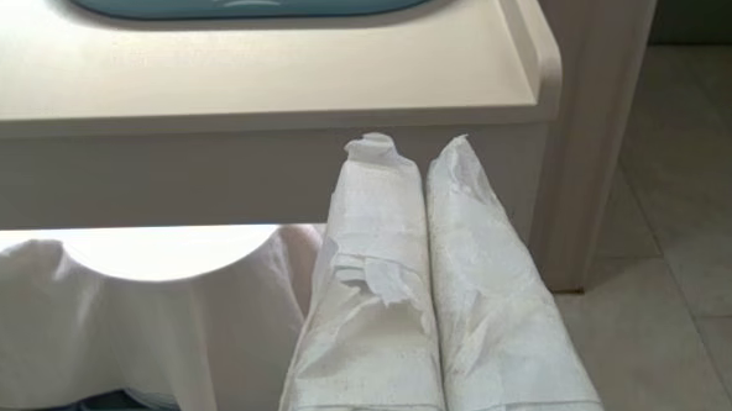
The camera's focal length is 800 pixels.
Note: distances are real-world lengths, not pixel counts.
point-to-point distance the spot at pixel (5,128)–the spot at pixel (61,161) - 1.6 inches
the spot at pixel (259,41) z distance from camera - 23.3 inches
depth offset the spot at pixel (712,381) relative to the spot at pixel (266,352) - 24.6 inches
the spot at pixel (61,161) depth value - 21.3 inches
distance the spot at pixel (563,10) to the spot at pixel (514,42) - 28.1 inches
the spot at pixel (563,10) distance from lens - 49.0 inches
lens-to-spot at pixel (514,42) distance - 22.9 inches
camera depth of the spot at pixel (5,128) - 20.4 inches
